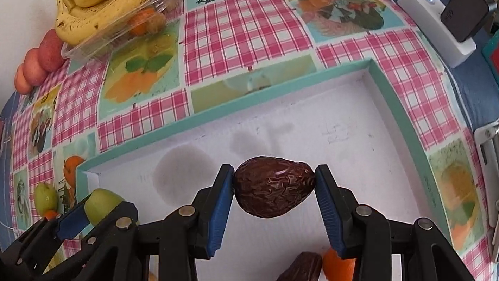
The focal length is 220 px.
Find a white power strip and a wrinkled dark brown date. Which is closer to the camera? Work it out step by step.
White power strip: at (417, 0), depth ~ 19.2 cm
Wrinkled dark brown date: at (270, 186), depth ~ 10.5 cm
Compare the depths: 10.5 < 19.2
Answer: wrinkled dark brown date
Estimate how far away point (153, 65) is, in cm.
20.7
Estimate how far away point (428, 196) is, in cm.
12.5
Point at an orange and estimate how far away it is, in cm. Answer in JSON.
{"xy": [339, 270], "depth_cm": 10.7}
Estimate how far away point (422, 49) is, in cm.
18.5
